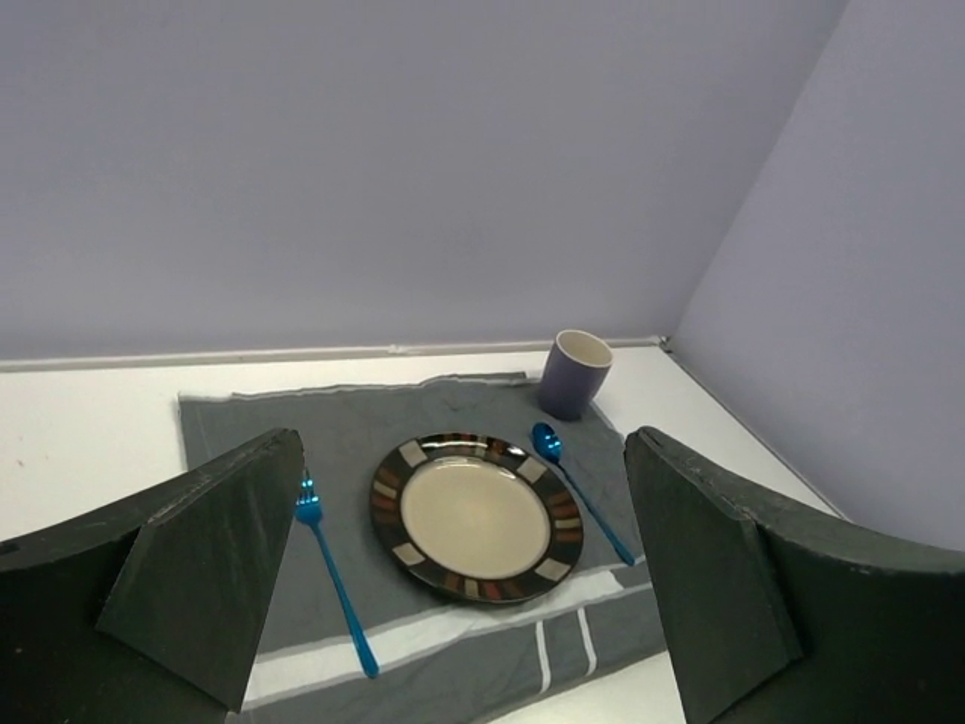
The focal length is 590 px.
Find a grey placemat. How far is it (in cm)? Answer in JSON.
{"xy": [457, 662], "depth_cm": 48.0}
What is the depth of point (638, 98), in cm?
75.9
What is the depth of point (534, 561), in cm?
57.7
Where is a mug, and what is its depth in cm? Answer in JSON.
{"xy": [581, 358], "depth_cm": 79.6}
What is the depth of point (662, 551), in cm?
12.4
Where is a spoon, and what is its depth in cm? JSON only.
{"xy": [548, 444], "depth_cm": 72.1}
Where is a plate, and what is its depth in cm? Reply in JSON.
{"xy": [474, 516], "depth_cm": 60.6}
